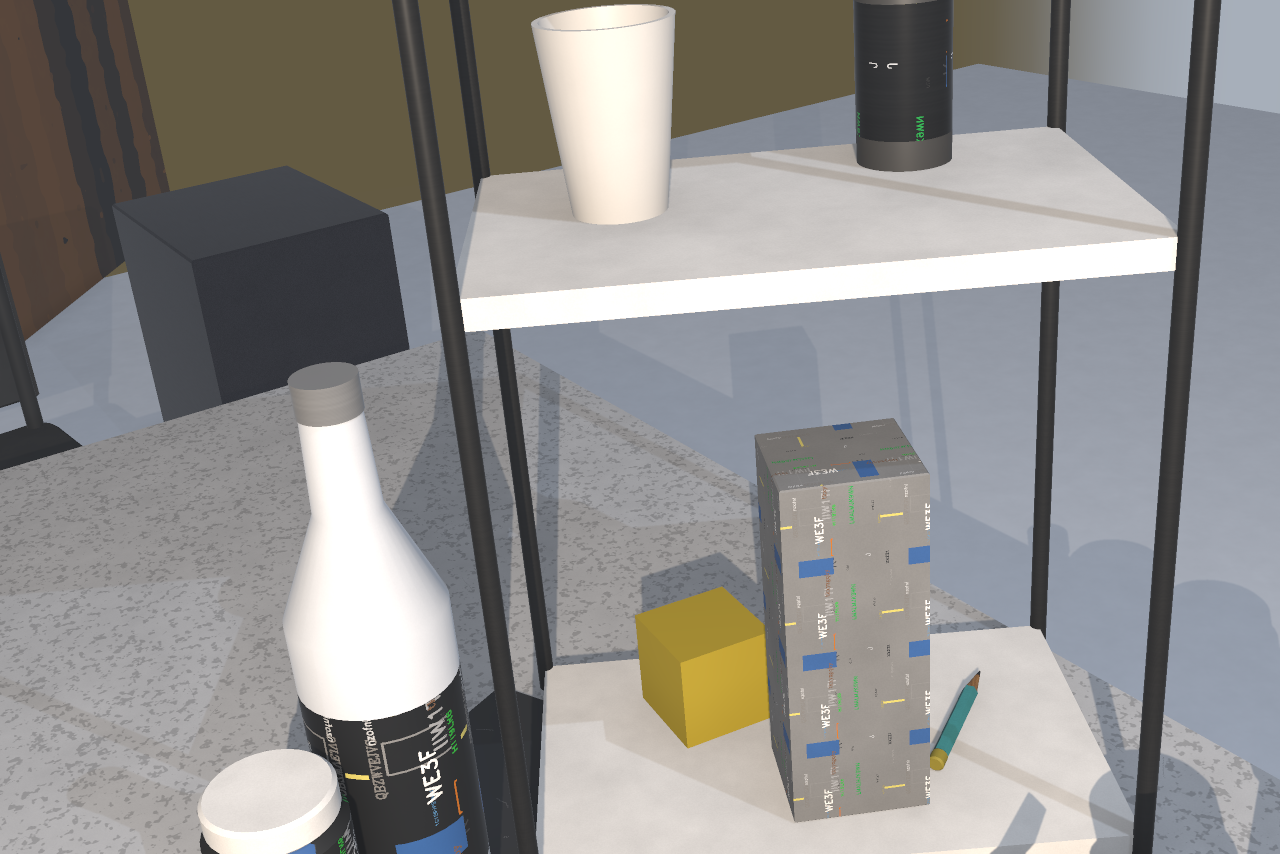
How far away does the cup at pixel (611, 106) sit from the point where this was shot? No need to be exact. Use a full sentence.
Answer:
The photo places the cup at pixel (611, 106) at a depth of 66 cm.
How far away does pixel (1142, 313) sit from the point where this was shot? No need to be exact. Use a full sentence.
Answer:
The photo places pixel (1142, 313) at a depth of 381 cm.
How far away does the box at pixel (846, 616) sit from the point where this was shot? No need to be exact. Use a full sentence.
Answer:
The photo places the box at pixel (846, 616) at a depth of 72 cm.
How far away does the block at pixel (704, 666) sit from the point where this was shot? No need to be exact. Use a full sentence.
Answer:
The photo places the block at pixel (704, 666) at a depth of 82 cm.
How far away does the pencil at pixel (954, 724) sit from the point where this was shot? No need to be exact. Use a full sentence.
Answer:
The photo places the pencil at pixel (954, 724) at a depth of 82 cm.
